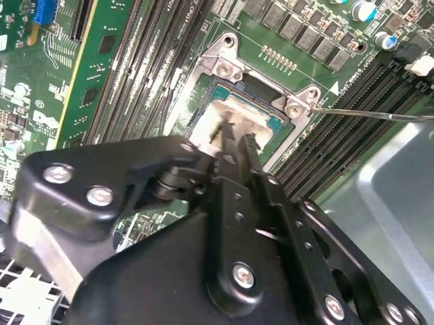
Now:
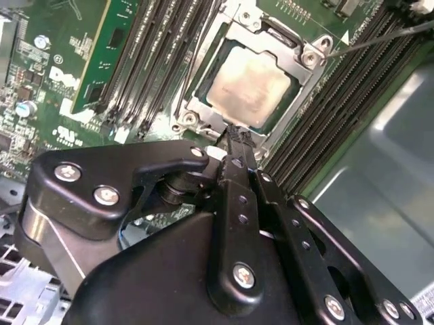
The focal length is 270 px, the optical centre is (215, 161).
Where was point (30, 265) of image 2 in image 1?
[30, 276]
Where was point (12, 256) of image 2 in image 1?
[15, 268]
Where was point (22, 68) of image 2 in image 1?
[5, 111]
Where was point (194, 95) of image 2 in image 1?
hidden
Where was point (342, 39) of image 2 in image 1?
[331, 90]
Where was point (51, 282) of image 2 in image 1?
[50, 293]
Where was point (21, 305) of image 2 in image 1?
[22, 316]
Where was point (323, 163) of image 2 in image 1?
hidden
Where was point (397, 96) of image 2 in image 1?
[388, 146]
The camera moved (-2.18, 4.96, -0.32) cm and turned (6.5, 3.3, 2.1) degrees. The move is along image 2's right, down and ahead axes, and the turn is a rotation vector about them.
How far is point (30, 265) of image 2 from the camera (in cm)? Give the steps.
In image 1: (30, 276)
Lens distortion: small
Corrected for the turn = (30, 276) rotated by (-6.5, -3.3, -2.1) degrees = (-1, 328)
Disparity in y = 328 - 265 = 63 px
Pixels from centre = 328 - 161 = 167 px
Depth = (focal length * move down - pixels from centre * move ahead) / disparity = (270 * 4.96 - 167 * (-0.32)) / 63 = (1339.2 - (-53.44)) / 63 = 1392.64 / 63 = 22.1 cm
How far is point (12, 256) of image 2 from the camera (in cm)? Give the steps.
In image 1: (15, 268)
Lens distortion: small
Corrected for the turn = (15, 268) rotated by (-6.5, -3.3, -2.1) degrees = (-18, 320)
Disparity in y = 320 - 256 = 64 px
Pixels from centre = 320 - 161 = 159 px
Depth = (focal length * move down - pixels from centre * move ahead) / disparity = (270 * 4.96 - 159 * (-0.32)) / 64 = (1339.2 - (-50.88)) / 64 = 1390.08 / 64 = 21.7 cm
